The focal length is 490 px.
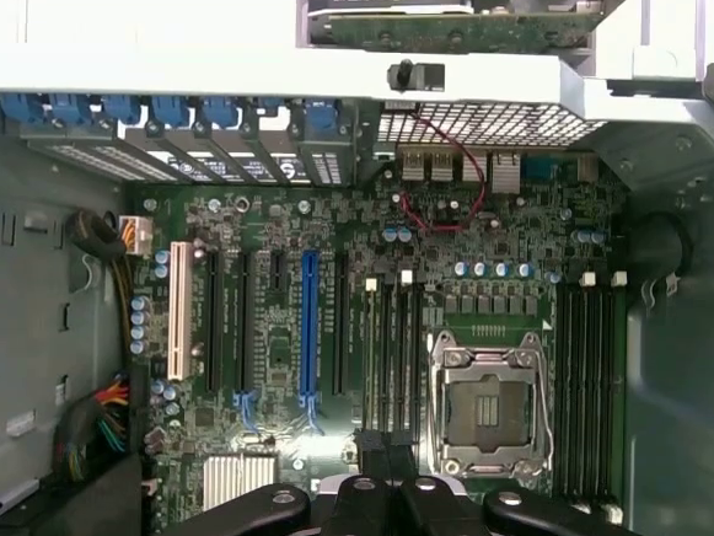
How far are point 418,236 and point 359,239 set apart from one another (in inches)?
1.52

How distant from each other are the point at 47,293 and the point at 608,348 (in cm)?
33.0

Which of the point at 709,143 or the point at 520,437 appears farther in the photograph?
the point at 520,437

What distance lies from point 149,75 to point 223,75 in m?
0.025

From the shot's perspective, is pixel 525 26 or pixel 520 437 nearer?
pixel 525 26

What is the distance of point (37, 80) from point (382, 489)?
0.172 m

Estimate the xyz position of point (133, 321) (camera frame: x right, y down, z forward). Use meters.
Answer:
(-0.142, 0.034, 0.307)

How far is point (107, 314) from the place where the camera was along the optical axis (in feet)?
0.989

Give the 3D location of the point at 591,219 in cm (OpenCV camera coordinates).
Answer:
(15.5, -3.2, 31.7)

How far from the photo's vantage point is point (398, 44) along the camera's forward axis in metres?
0.289

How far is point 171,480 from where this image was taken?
1.030 feet

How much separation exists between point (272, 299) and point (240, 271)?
27 millimetres

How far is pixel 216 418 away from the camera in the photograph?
315 mm

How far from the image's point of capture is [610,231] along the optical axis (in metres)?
0.317

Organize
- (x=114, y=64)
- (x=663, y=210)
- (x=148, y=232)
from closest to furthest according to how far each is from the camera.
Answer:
1. (x=114, y=64)
2. (x=663, y=210)
3. (x=148, y=232)

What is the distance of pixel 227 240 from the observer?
0.316 meters

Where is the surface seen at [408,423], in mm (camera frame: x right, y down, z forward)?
(33, 101, 313)

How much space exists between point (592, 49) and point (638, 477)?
272 millimetres

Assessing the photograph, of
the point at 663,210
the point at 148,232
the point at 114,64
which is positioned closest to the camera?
the point at 114,64

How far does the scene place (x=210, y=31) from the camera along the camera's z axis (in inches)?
12.94

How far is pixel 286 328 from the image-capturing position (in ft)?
1.035

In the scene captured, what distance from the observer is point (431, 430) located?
313mm
